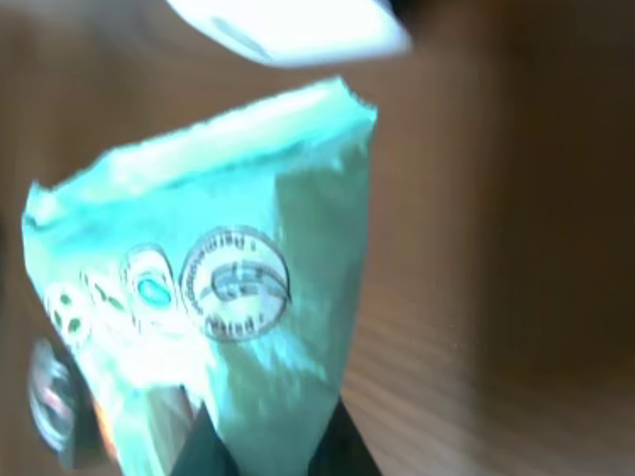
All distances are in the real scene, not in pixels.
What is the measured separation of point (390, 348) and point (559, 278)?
0.187 ft

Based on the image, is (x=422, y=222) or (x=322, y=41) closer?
(x=422, y=222)

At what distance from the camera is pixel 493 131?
0.523 ft

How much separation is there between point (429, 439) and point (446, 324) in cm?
3.5

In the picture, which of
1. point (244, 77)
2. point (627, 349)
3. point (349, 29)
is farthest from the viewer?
point (244, 77)

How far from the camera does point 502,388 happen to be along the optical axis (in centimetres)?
15.5

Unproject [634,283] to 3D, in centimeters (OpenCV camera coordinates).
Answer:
(7.2, 1.0, 13.4)

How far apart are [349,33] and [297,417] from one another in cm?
15.6

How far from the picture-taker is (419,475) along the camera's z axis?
0.171 m

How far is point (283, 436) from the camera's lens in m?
0.073

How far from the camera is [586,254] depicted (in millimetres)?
142

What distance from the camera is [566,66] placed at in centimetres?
14.7

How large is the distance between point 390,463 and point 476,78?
121 millimetres

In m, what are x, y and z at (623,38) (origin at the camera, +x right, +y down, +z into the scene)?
(0.072, -0.047, 0.138)

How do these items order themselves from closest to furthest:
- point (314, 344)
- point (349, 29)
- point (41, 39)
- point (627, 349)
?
1. point (314, 344)
2. point (627, 349)
3. point (349, 29)
4. point (41, 39)

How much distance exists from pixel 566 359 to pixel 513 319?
0.052 feet

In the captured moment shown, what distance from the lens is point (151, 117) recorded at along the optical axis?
11.85 inches

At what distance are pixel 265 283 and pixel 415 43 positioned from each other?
0.130 m

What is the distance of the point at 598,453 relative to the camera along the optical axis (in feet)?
0.453

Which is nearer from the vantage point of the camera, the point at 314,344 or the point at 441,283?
the point at 314,344

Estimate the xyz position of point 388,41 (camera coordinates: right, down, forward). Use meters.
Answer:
(0.023, -0.066, 0.187)

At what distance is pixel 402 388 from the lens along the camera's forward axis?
177 mm
